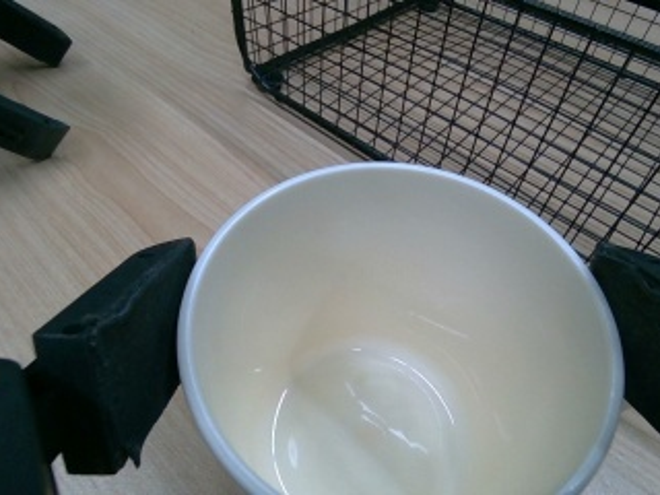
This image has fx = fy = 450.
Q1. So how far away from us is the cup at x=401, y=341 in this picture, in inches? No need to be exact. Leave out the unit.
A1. 5

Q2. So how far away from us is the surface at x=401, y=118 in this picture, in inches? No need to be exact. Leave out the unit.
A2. 11

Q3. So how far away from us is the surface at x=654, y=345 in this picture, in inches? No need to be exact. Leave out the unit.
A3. 3

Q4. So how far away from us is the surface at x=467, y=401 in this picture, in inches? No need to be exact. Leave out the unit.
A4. 4

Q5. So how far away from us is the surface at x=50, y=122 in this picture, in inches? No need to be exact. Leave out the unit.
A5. 9

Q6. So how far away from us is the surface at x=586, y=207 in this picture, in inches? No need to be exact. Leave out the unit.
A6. 9

